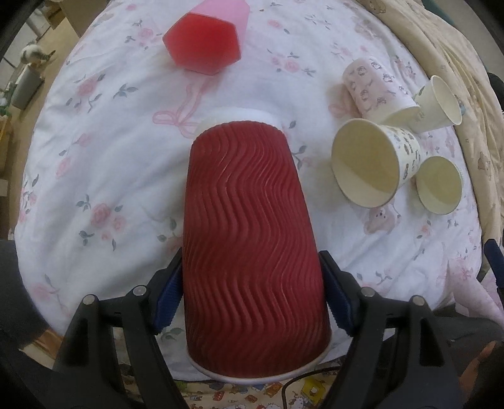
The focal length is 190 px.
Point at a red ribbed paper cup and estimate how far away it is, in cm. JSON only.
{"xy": [258, 318], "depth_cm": 6.0}
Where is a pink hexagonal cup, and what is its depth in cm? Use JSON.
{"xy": [205, 42], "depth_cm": 10.8}
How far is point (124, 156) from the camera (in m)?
0.123
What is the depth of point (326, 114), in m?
0.166
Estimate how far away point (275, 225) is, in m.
0.077
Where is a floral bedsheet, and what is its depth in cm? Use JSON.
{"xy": [102, 203], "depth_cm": 11.4}
